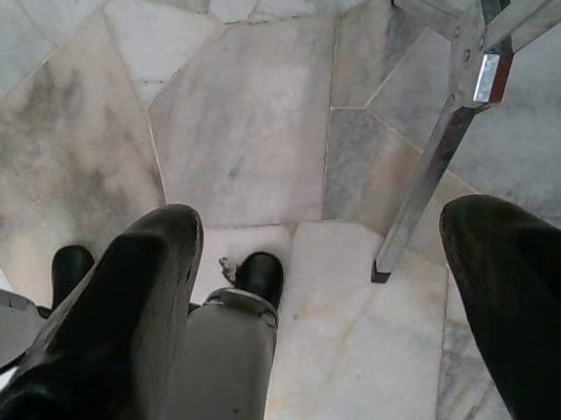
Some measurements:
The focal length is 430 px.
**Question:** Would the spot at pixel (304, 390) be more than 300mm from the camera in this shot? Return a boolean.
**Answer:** True

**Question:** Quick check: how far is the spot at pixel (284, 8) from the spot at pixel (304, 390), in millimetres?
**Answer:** 584mm

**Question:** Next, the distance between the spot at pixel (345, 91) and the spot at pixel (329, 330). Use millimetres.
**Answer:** 362mm

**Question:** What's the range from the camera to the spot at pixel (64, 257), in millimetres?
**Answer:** 636mm

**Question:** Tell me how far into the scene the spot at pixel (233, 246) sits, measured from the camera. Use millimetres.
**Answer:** 647mm

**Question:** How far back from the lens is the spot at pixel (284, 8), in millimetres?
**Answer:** 653mm

